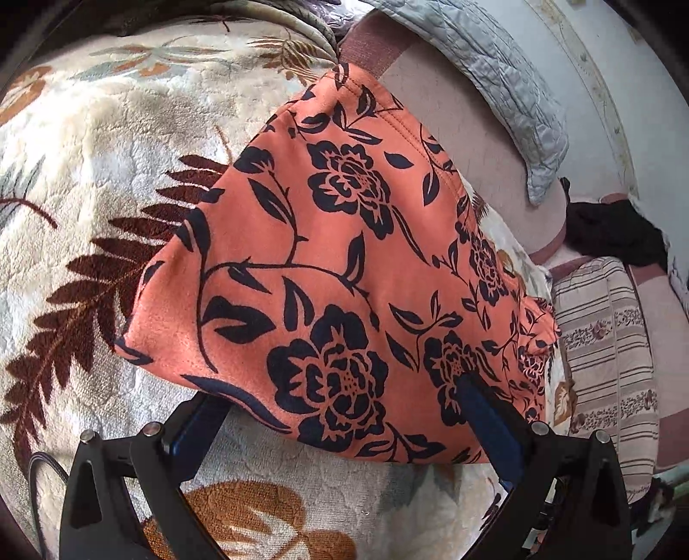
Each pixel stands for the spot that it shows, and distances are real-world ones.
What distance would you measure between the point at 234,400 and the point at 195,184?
0.117 meters

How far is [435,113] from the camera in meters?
0.386

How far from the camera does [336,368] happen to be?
11.9 cm

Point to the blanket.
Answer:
(108, 129)

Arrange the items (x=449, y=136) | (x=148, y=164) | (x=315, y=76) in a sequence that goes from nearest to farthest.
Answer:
(x=148, y=164) < (x=315, y=76) < (x=449, y=136)

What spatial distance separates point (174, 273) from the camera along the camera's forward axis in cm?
8.4

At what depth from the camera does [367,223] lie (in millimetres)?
154

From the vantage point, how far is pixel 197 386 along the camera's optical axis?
0.083 metres

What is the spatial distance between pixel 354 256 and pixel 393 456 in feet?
0.376

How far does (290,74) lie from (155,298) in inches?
11.69

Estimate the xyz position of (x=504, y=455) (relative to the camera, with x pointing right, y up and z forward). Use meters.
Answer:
(0.053, -0.052, 0.063)

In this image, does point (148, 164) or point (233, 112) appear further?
point (233, 112)

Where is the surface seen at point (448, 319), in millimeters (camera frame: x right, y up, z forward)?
(80, -18, 189)

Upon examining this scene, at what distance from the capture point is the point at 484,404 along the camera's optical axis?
81mm

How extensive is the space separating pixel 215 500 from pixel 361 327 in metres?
0.113

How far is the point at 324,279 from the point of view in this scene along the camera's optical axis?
0.126 meters

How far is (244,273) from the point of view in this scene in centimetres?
10.5

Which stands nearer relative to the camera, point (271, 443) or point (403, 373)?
point (271, 443)
